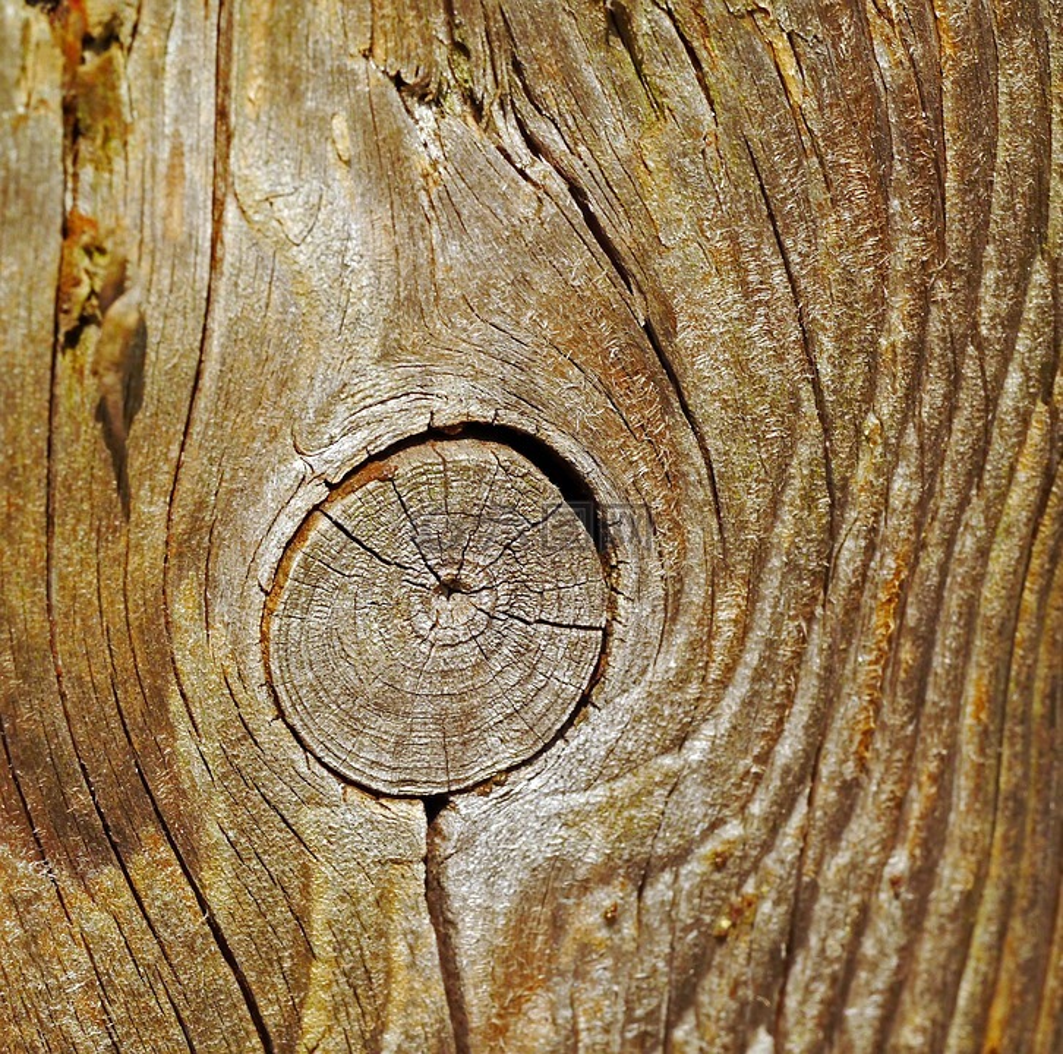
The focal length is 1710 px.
| width of the wood knot at 437,618 in scene | 3.1 cm |
